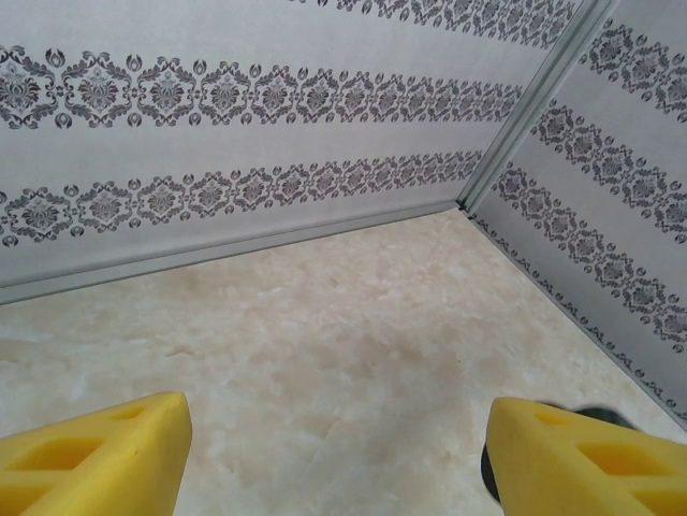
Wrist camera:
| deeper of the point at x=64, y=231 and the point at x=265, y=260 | The point at x=265, y=260. |
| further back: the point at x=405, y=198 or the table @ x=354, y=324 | The point at x=405, y=198. |
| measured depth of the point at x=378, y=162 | 674 millimeters. |
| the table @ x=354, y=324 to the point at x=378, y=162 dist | 272 millimeters. |
